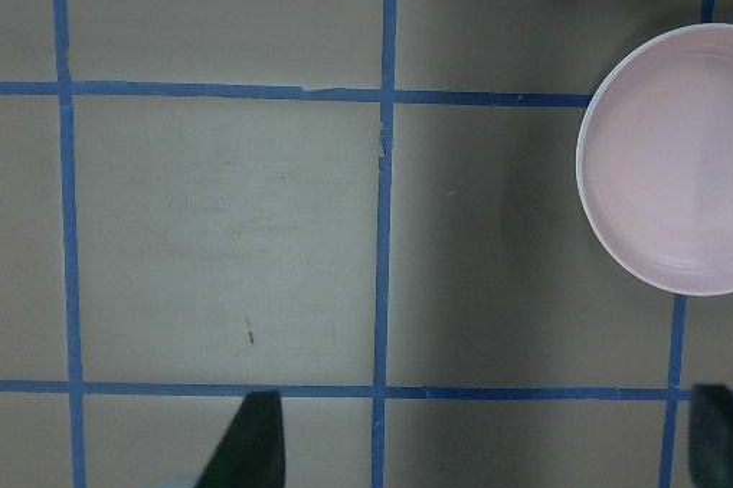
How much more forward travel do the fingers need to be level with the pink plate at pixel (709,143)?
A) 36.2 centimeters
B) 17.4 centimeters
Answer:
A
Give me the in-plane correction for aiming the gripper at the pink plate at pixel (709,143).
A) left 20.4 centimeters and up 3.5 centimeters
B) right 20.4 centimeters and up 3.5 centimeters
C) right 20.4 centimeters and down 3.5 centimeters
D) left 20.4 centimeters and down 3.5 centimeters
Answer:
B
